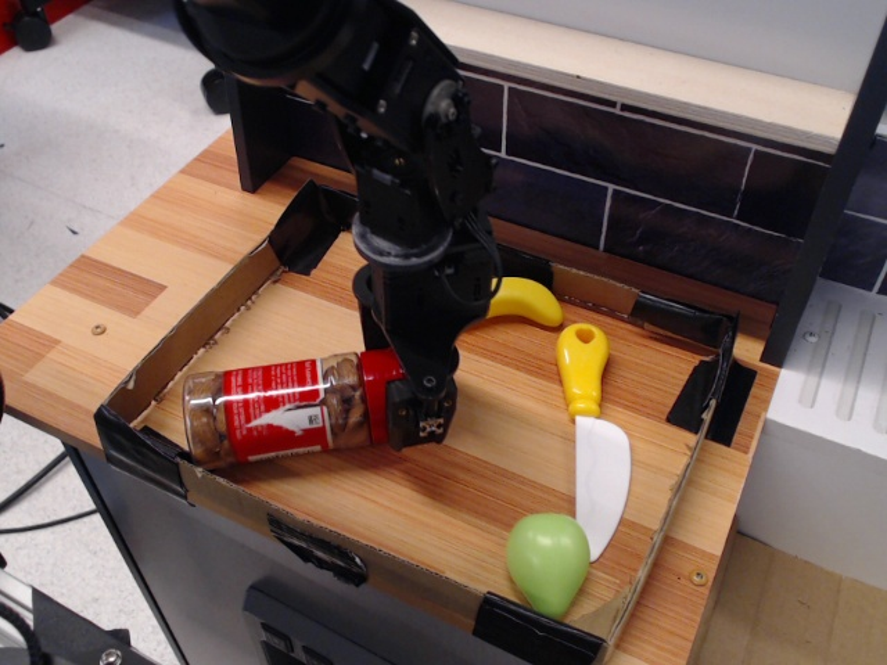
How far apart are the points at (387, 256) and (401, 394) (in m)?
0.06
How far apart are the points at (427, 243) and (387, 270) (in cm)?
1.9
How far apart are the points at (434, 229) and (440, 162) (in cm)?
4.3
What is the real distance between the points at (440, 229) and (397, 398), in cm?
7.8
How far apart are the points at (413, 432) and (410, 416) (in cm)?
3.2
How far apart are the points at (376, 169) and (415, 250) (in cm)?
3.4
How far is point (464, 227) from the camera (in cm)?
32.4
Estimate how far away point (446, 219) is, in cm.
30.7
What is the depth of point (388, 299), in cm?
34.1
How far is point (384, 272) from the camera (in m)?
0.32
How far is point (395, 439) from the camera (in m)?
0.38
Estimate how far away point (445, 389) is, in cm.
34.2
